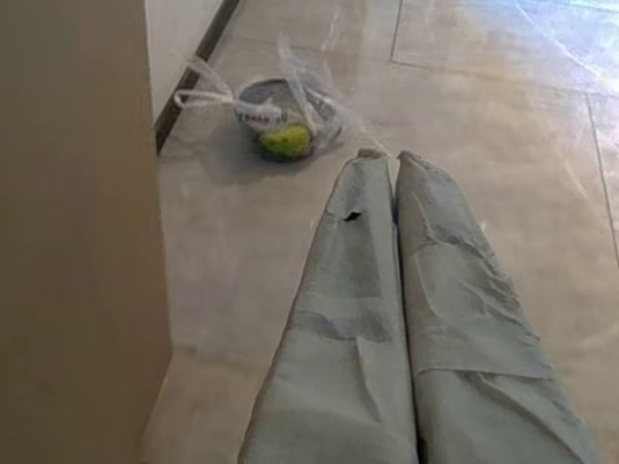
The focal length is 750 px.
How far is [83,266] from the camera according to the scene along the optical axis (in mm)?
488

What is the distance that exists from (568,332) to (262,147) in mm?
584

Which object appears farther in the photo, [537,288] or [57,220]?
[537,288]

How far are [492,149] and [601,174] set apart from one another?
8.01 inches

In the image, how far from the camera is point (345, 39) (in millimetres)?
1675

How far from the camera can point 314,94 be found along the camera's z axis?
1.298m

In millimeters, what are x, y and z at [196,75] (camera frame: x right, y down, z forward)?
(-230, -315, 1511)

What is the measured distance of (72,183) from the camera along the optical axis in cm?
45.0

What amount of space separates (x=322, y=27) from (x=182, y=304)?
0.877 meters

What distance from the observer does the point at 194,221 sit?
3.967 feet

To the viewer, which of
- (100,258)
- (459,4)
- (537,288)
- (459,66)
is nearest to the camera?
(100,258)

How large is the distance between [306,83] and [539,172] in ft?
1.504

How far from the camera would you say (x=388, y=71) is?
1589 mm

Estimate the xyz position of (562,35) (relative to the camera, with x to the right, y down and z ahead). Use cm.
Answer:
(60.1, -46.8, 176.8)

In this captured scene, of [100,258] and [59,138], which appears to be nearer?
[59,138]

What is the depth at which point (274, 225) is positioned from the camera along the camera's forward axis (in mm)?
1218

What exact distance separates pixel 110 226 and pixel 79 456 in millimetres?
163

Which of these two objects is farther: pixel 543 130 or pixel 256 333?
pixel 543 130

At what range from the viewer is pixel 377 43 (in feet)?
5.501

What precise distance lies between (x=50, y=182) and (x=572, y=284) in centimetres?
93.8

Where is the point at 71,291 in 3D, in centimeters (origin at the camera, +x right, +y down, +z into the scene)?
(-14.9, 3.7, 47.0)

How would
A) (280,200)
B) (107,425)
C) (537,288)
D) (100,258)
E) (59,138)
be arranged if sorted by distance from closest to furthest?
(59,138), (100,258), (107,425), (537,288), (280,200)

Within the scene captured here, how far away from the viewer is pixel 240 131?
1395 mm
